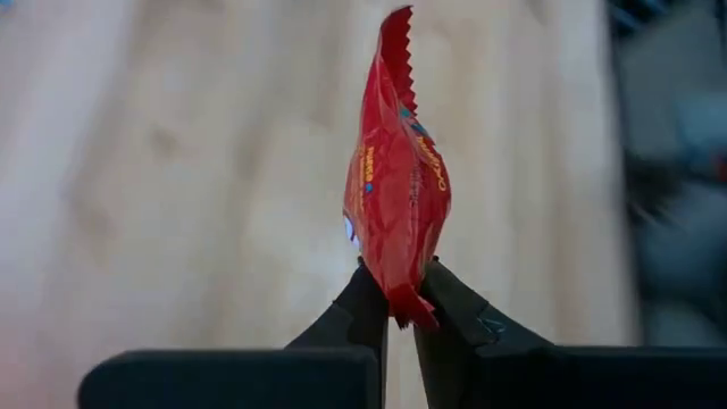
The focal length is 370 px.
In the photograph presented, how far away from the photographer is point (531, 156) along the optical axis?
375 mm

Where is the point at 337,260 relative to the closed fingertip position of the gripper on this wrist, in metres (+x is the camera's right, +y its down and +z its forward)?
(-0.033, 0.023, 0.185)

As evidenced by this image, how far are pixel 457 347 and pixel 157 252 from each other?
26.1cm

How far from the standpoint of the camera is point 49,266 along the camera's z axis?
0.24 metres

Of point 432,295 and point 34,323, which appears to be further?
point 34,323

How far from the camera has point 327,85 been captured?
338 millimetres

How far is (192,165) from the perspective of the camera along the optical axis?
0.29m

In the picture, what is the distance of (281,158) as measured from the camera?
12.09 inches

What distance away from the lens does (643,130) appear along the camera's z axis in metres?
0.42

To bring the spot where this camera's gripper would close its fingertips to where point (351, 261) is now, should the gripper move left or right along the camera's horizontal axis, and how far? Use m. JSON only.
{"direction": "left", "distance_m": 0.022}

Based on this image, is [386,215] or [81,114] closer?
[386,215]

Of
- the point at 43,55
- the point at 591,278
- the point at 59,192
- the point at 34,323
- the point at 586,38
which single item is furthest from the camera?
the point at 586,38

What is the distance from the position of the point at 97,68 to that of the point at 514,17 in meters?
0.43

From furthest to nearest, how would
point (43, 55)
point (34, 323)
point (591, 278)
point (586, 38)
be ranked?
point (586, 38)
point (591, 278)
point (43, 55)
point (34, 323)

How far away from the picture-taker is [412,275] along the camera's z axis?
0.256ft

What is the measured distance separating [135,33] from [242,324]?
0.26 metres

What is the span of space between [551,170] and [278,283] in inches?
11.42

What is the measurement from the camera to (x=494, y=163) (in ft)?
1.18

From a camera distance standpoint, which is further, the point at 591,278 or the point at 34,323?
the point at 591,278

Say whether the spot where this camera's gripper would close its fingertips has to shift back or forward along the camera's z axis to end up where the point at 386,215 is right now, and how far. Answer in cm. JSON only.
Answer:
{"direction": "back", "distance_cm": 3.0}

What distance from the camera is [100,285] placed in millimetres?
249

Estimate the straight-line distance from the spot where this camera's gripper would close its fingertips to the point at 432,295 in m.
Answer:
0.03

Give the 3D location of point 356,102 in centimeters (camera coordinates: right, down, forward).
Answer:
(-1.0, -9.7, 34.0)

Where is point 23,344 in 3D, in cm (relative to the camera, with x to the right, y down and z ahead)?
(-21.6, 8.6, 22.9)

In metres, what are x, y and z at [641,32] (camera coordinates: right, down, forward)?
(0.354, -0.226, 0.469)
